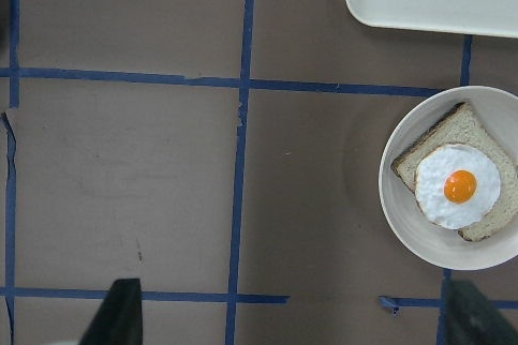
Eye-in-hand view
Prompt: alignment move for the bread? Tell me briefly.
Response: 20.9 centimetres right and 0.4 centimetres up in the gripper's frame.

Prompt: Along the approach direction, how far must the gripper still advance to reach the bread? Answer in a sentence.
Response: I'd say 37.0 centimetres.

